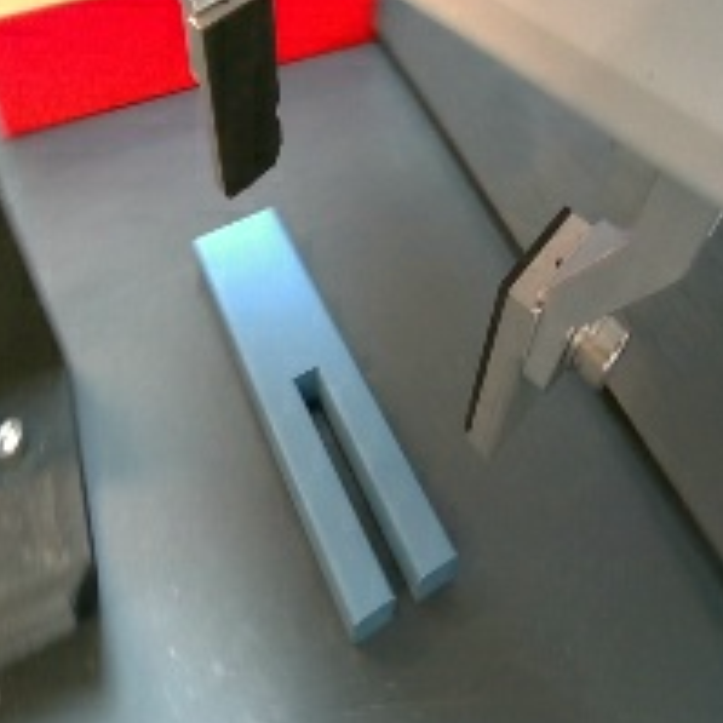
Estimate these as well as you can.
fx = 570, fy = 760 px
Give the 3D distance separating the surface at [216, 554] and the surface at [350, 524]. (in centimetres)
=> 5.0 cm
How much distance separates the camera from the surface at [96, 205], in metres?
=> 0.285 m
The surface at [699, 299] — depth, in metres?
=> 0.219 m
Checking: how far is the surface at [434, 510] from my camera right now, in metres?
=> 0.213 m
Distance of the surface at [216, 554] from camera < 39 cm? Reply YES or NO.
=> YES
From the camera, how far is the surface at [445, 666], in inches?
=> 7.3 in
